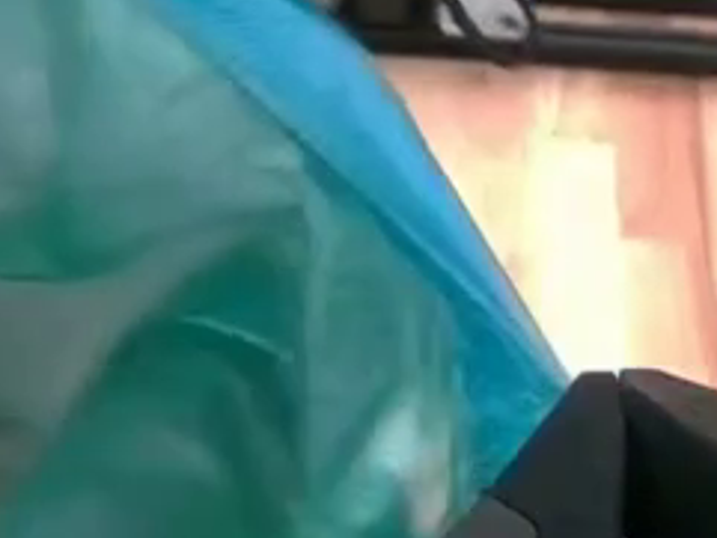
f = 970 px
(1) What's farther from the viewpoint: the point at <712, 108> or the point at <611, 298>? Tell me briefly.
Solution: the point at <712, 108>
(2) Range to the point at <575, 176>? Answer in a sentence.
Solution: The depth is 52.2 cm.
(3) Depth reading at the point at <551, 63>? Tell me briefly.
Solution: Close to 56.9 cm.
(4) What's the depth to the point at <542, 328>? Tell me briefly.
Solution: 47.1 cm or so.
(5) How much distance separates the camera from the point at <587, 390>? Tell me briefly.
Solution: Around 9.6 cm.
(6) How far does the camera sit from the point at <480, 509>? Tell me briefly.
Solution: 7.3 cm, roughly.
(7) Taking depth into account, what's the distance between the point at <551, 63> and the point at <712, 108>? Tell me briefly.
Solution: 10.0 cm or so.
